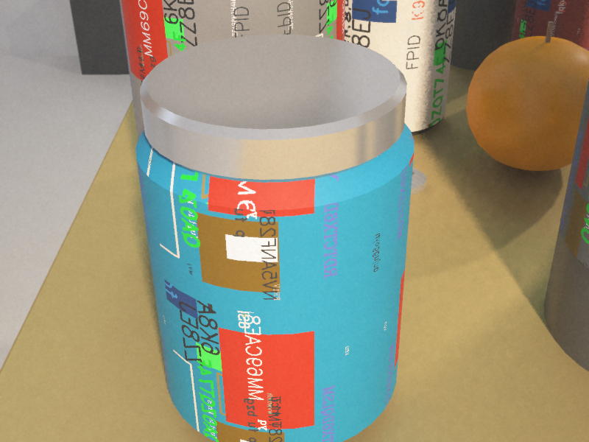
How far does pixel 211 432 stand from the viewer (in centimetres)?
24.6

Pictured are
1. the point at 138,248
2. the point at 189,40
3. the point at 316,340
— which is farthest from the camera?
the point at 138,248

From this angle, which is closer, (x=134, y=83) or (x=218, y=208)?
(x=218, y=208)

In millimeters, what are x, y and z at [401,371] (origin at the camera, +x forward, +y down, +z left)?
(282, 55, -39)

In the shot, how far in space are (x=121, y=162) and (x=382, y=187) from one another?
0.826ft

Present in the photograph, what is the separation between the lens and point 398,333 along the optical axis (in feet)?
0.832

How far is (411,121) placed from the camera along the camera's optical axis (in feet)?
1.440

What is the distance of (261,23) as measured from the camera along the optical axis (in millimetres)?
267

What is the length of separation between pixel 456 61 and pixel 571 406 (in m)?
0.326

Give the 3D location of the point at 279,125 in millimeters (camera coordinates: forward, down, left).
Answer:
(190, -24, 4)

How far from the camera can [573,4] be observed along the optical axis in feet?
1.424

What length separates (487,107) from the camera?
38.5 cm

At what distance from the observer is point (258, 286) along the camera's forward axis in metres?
0.208

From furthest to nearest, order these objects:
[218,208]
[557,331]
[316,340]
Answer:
1. [557,331]
2. [316,340]
3. [218,208]

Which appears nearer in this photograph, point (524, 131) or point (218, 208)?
point (218, 208)

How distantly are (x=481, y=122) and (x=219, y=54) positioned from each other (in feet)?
0.644

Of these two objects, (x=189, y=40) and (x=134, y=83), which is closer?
(x=189, y=40)

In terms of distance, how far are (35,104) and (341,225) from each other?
2.843 meters

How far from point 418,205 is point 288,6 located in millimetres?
147

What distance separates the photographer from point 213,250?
20.5 cm

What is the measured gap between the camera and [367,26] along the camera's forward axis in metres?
0.411

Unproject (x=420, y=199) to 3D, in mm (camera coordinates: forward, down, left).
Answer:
(388, -11, -64)

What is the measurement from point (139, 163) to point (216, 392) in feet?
0.240
